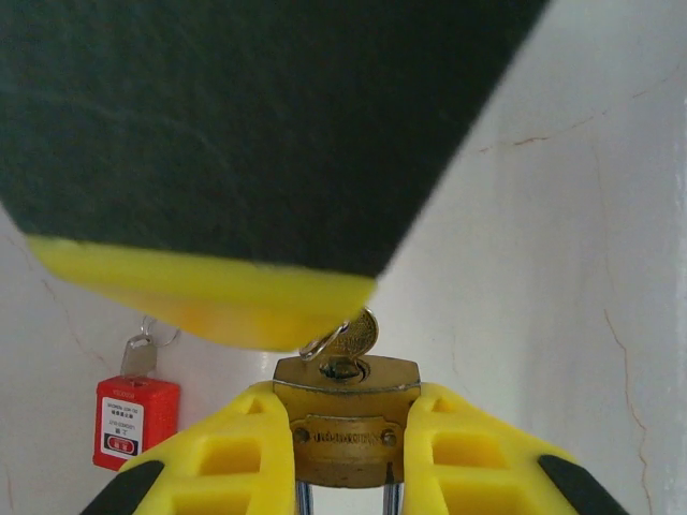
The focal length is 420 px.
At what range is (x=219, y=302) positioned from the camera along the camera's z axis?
0.151ft

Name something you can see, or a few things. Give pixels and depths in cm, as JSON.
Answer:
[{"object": "brass padlock", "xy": [346, 440], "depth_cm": 8.1}, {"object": "key", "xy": [356, 334], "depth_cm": 9.2}]

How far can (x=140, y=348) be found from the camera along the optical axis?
0.780 ft

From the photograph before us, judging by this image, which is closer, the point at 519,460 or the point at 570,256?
the point at 519,460

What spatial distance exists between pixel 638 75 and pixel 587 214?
5.9cm

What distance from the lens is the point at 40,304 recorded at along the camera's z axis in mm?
265

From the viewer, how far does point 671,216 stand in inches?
6.48

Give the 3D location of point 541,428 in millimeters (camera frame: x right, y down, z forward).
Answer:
(83, 72, 177)

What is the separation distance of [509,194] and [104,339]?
0.776 feet

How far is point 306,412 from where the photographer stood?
81 mm

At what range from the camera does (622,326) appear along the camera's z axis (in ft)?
0.553

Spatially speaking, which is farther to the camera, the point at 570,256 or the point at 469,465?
the point at 570,256

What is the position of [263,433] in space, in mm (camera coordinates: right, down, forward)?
(-14, 30, 72)

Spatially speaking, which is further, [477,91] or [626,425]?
[626,425]

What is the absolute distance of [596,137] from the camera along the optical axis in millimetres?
173

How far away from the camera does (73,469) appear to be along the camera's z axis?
25.4 cm

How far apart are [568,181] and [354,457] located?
150 mm
